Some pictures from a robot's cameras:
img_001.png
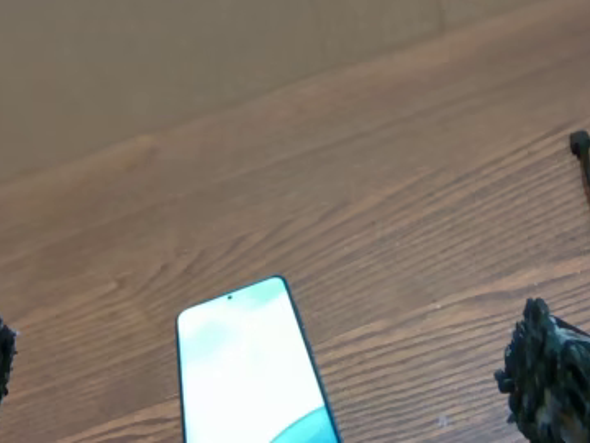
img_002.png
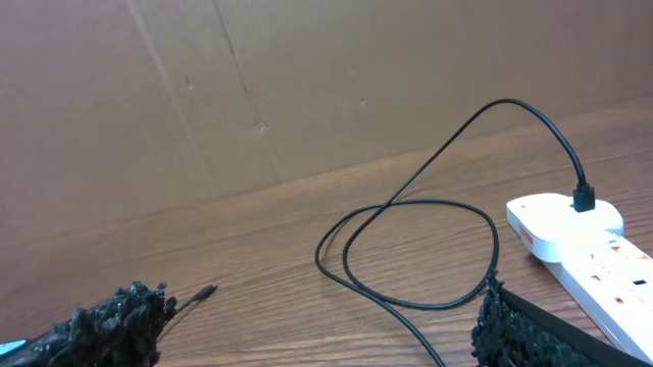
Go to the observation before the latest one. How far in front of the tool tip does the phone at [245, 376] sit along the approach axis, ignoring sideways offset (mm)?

~134 millimeters.

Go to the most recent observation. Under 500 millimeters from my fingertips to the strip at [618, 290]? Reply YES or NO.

YES.

